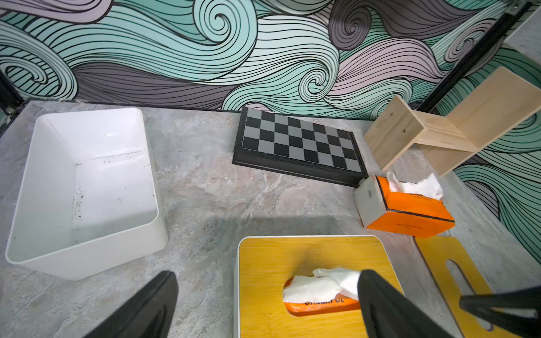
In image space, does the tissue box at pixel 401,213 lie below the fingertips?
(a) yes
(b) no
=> b
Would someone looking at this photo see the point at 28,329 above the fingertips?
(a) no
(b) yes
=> a
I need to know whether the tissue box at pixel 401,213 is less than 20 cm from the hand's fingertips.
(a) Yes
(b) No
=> b
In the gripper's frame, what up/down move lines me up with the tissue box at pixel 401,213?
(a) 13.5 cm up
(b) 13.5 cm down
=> b
